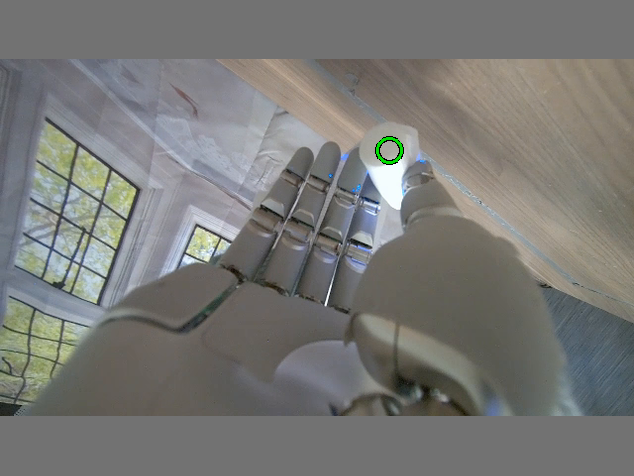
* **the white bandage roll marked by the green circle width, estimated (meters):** 0.024
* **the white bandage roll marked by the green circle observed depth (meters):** 0.104
